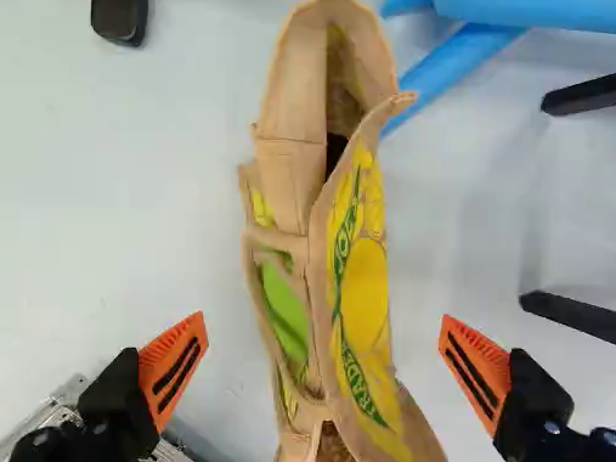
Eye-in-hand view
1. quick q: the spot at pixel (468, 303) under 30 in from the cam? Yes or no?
yes
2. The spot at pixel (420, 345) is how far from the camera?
21.3 in
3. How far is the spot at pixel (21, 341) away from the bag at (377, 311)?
25.3 in
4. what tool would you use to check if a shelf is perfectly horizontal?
a spirit level
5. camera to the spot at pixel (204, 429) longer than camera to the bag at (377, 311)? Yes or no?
yes
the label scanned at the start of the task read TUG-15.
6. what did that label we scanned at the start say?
the label read TUG-15.
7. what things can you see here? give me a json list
["folded tan fabric bag", "blue tube-like objects", "black objects", "shiny metal object", "orange and black gripper fingers", "white surface"]
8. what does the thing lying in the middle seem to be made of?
it looks like a coarse woven fabric, something like jute or burlap.
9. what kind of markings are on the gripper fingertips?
they have dark slanted stripes or slots across them.
